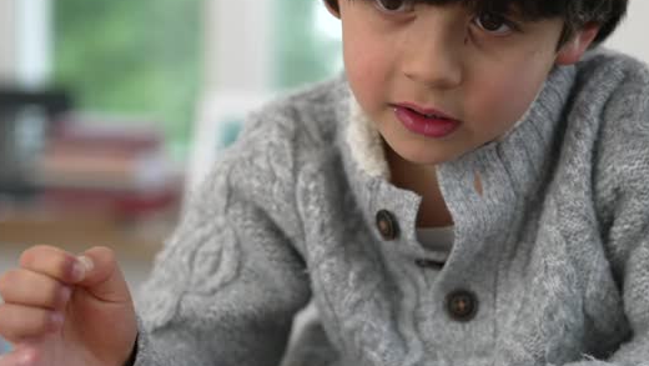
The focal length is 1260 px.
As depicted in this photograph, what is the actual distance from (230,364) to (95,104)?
1625mm

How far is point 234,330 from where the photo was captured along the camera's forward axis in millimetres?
760

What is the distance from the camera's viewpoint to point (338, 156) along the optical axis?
2.55ft

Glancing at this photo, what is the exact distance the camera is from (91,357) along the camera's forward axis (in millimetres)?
617

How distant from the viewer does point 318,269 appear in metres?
0.74

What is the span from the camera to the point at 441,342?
0.73 m

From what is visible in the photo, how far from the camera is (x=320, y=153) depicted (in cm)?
77

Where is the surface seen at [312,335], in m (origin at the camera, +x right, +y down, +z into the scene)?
(-0.01, 0.10, 0.82)

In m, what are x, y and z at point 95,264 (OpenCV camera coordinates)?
(-0.10, 0.04, 0.57)

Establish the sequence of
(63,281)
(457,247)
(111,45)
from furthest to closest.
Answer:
(111,45) > (457,247) > (63,281)

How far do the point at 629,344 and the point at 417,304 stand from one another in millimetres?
147

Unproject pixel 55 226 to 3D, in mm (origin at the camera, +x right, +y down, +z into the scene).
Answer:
(-405, 67, 1925)

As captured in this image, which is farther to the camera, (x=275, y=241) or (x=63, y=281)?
(x=275, y=241)

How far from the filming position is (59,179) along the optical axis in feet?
6.47

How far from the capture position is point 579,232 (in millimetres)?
694

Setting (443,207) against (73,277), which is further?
(443,207)

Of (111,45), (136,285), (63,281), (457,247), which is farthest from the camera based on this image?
(111,45)

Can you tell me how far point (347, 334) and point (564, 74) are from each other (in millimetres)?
197

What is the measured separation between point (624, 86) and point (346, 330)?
0.21 meters

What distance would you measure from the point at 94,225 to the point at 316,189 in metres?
1.21

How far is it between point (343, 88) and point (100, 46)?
1.60 metres

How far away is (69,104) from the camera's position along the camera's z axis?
2.21 metres

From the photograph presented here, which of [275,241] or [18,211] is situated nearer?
[275,241]
